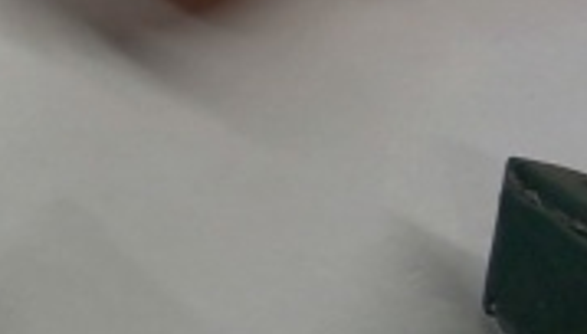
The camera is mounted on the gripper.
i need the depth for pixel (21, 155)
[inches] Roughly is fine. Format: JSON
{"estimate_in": 5}
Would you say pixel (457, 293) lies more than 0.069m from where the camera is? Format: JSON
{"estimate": true}
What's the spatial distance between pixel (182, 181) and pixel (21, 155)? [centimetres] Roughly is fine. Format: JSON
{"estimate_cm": 3}
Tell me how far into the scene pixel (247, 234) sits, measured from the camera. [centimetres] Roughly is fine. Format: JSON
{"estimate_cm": 12}
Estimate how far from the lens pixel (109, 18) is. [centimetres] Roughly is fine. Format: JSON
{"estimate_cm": 13}
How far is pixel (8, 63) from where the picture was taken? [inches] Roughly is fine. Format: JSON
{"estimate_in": 5}
